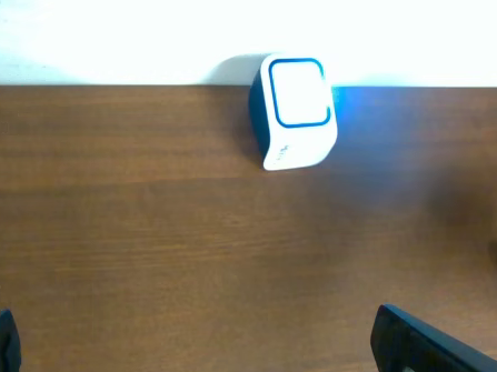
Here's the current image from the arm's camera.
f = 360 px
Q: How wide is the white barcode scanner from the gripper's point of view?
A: 10.5 cm
